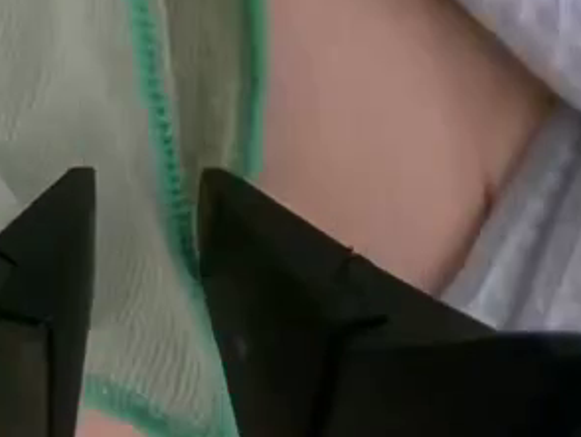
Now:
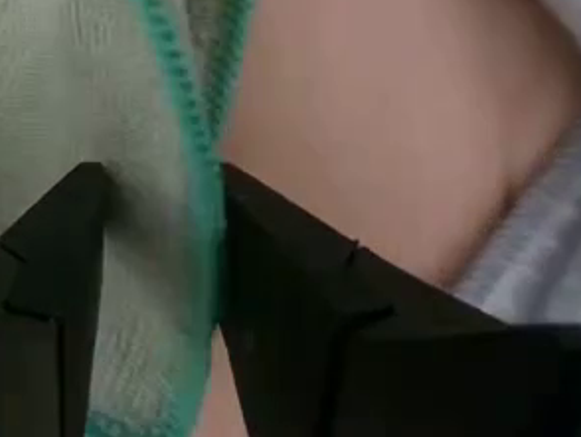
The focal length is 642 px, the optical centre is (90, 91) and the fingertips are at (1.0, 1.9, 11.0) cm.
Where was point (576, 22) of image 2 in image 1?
[523, 51]
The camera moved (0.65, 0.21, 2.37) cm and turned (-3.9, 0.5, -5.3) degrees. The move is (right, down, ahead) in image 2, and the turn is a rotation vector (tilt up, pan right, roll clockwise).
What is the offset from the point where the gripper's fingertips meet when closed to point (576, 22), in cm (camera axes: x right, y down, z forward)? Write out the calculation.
Same point in image 1: (523, 51)
Lens distortion: small
With the camera's turn undone = (523, 51) rotated by (3.9, -0.5, 5.3) degrees = (521, 47)
Parallax in x = 521 - 576 = -55 px
Pixels from centre = 521 - 90 = 431 px
Depth = (focal length × move right - pixels from centre × move ahead) / parallax = (642 × 0.65 - 431 × 2.37) / (-55) = (417.3 - 1021.47) / (-55) = -604.17 / (-55) = 11.0 cm
Right of the camera = (x - centre x) × depth / focal length = (576 - 90) × 11.0 / 642 = 8.3 cm
Down from the camera = (y - centre y) × depth / focal length = (22 - 91) × 11.0 / 642 = -1.2 cm
Offset = (right, down, depth) - fingertips = (8.3, -1.2, 11.0) - (1.0, 1.9, 11.0) = (7.3, -3.1, 0.0) cm
Would closing now pinch that exact spot? no
